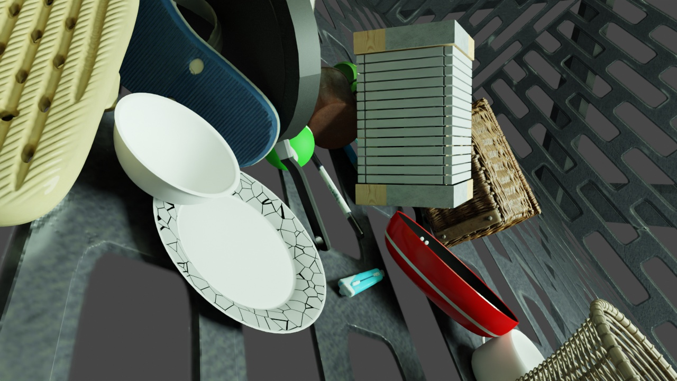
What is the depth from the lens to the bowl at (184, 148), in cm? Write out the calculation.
Opposite edges: (122, 97), (222, 197)
Real size across the line of sight ≈ 11.5 cm
Size in the image = √((222 - 122)² + (197 - 97)²) = 141 px
Focal length ≈ 490 px
Depth = focal length × real size / size in the image = 490 × 11.5 / 141 = 40.0 cm
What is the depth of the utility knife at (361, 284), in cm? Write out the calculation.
Opposite edges: (339, 290), (384, 275)
Real size across the line of sight ≈ 5.5 cm
Size in the image = √((384 - 339)² + (290 - 275)²) = 47 px
Depth = focal length × real size / size in the image = 490 × 5.5 / 47 = 57.3 cm
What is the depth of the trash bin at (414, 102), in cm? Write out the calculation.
Opposite edges: (414, 24), (416, 207)
Real size across the line of sight ≈ 27.5 cm
Size in the image = √((416 - 414)² + (207 - 24)²) = 183 px
Depth = focal length × real size / size in the image = 490 × 27.5 / 183 = 73.6 cm
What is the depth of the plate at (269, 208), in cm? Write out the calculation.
Opposite edges: (154, 199), (319, 315)
Real size across the line of sight ≈ 18.5 cm
Size in the image = √((319 - 154)² + (315 - 199)²) = 202 px
Depth = focal length × real size / size in the image = 490 × 18.5 / 202 = 44.9 cm
